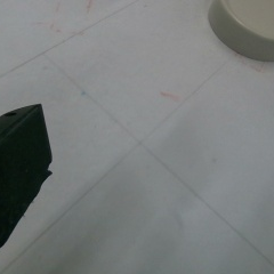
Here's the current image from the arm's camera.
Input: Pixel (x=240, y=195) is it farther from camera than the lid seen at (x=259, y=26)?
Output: no
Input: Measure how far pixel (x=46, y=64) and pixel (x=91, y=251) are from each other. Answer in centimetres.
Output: about 12.1 cm
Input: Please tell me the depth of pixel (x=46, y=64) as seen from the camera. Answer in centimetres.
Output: about 17.1 cm
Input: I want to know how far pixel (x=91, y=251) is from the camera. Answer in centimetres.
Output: about 12.5 cm
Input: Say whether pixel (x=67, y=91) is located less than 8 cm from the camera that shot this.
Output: no
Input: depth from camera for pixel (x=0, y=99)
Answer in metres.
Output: about 0.156 m
